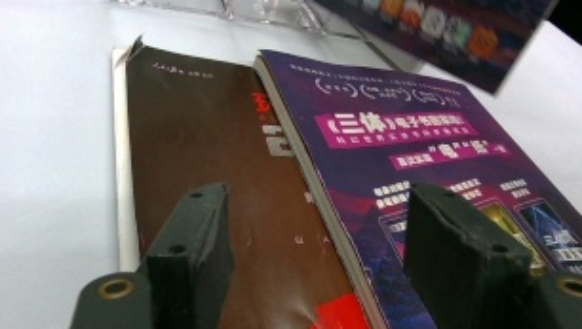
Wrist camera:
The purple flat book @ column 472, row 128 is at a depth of 0.286m.
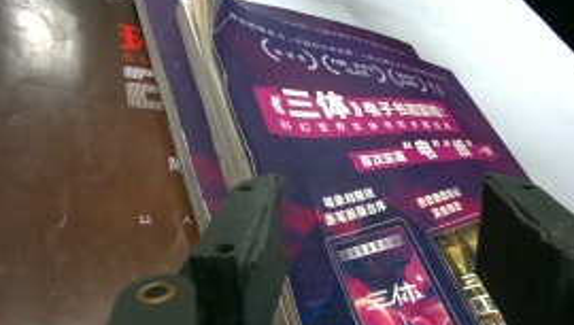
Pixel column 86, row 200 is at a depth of 0.143m.
